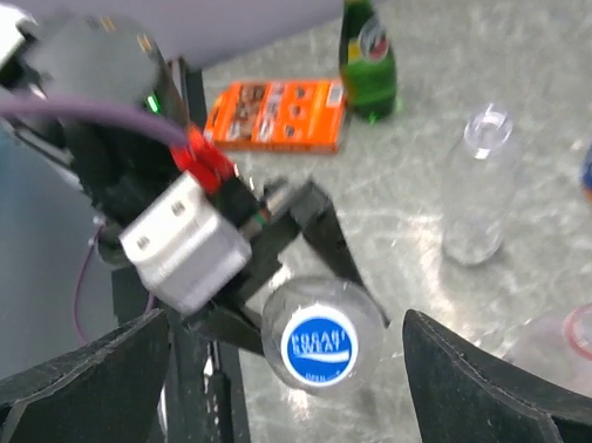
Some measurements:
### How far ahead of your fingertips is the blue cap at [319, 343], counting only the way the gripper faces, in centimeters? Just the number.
0.6

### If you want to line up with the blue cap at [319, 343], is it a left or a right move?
right

